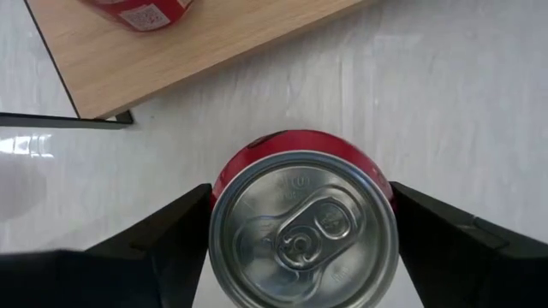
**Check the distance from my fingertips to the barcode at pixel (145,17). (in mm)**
around 106 mm

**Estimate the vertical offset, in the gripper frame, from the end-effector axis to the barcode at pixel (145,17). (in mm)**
69 mm up

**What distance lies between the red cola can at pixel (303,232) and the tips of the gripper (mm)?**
around 27 mm

